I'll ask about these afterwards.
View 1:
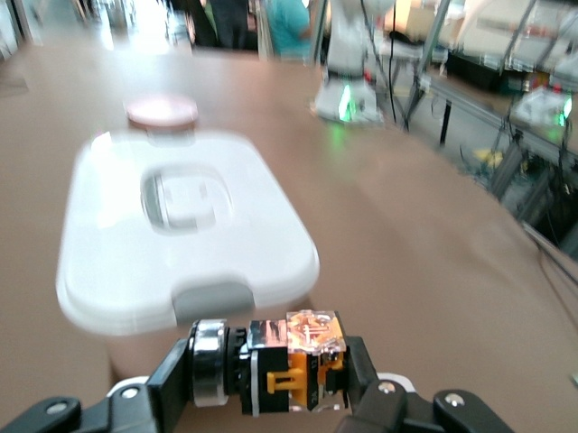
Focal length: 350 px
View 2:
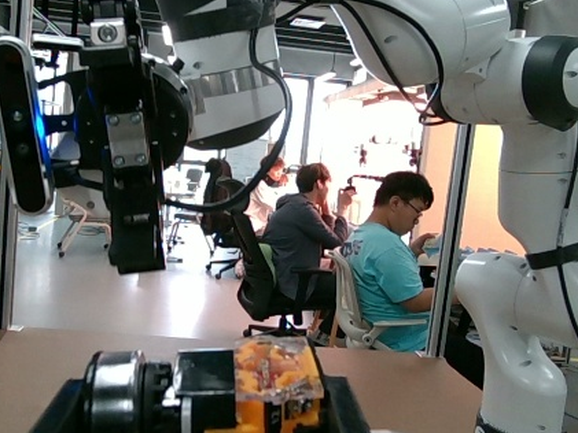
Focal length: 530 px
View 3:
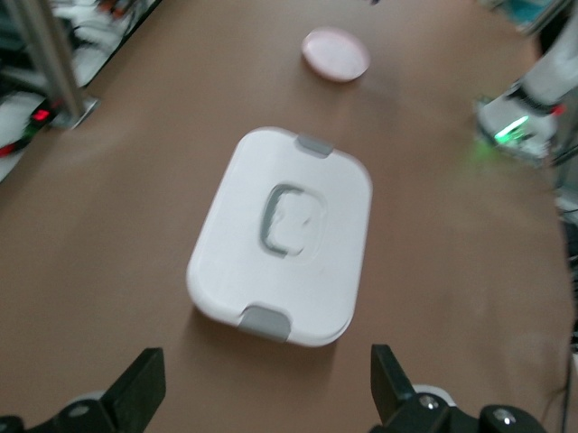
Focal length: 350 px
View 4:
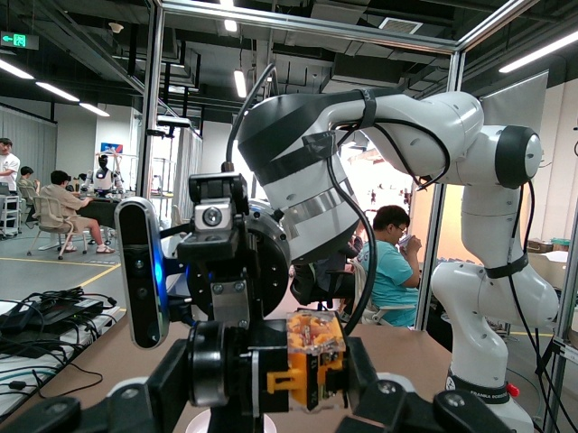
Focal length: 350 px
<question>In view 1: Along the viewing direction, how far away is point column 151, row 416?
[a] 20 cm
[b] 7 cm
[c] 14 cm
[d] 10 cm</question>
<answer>[d] 10 cm</answer>
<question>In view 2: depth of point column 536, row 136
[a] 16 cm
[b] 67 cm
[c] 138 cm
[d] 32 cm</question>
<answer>[b] 67 cm</answer>
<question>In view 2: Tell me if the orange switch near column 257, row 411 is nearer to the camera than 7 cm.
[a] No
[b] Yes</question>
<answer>[a] No</answer>
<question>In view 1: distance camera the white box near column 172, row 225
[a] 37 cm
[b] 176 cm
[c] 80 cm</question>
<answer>[a] 37 cm</answer>
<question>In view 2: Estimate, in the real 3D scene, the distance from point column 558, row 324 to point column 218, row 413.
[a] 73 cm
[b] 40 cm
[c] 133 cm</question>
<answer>[a] 73 cm</answer>
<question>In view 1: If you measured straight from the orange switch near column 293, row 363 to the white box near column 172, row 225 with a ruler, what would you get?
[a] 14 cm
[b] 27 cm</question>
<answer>[b] 27 cm</answer>
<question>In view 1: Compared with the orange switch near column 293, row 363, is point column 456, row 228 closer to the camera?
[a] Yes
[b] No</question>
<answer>[b] No</answer>
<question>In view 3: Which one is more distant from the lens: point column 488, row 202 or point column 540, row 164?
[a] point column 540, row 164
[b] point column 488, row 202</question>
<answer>[a] point column 540, row 164</answer>
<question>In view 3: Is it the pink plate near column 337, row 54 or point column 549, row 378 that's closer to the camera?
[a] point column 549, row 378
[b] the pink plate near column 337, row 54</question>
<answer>[a] point column 549, row 378</answer>
